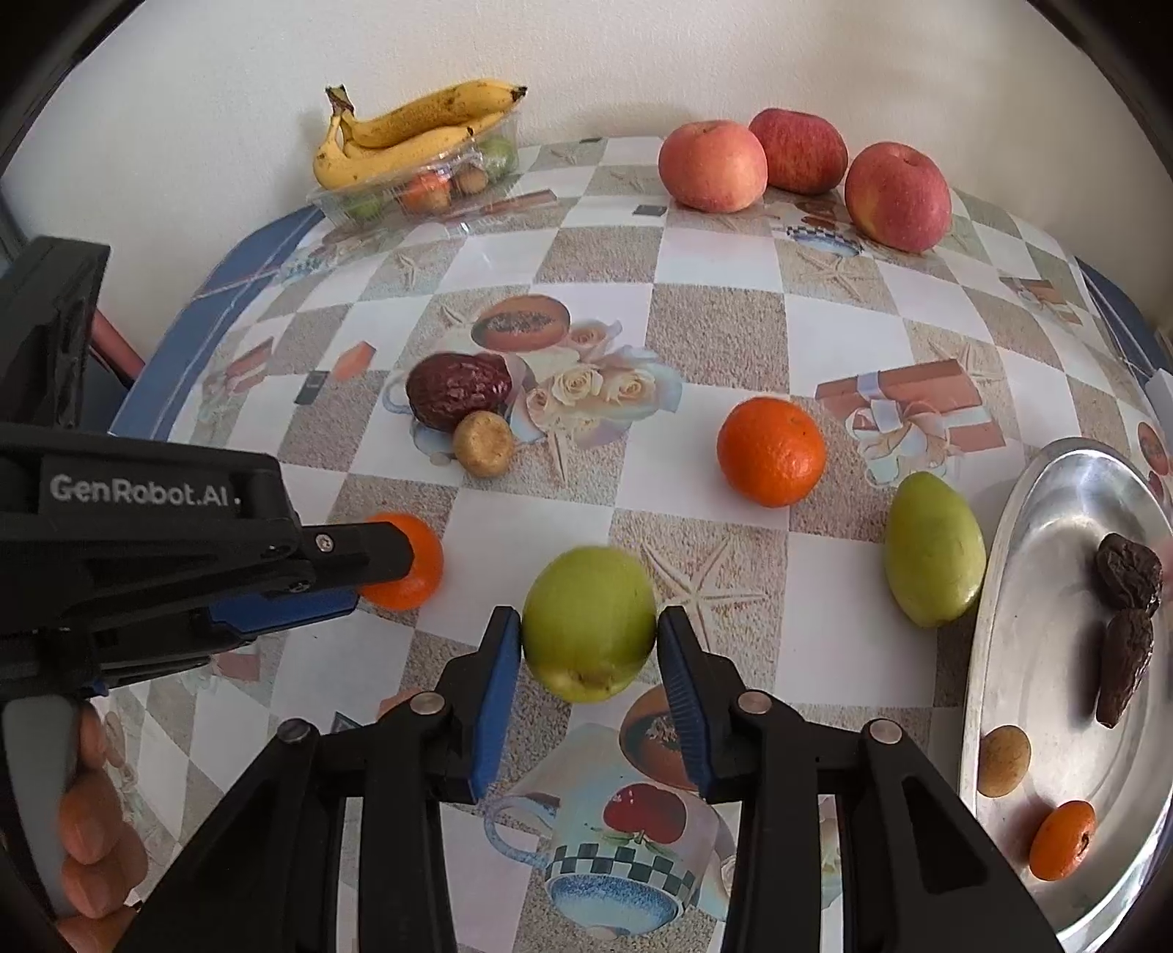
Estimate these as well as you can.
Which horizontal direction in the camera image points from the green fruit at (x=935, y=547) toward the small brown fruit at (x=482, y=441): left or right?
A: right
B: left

B

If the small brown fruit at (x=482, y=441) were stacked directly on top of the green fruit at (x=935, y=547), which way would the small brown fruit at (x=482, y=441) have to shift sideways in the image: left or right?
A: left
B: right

B

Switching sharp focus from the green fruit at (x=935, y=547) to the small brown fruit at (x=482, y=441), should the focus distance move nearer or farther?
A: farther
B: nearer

A

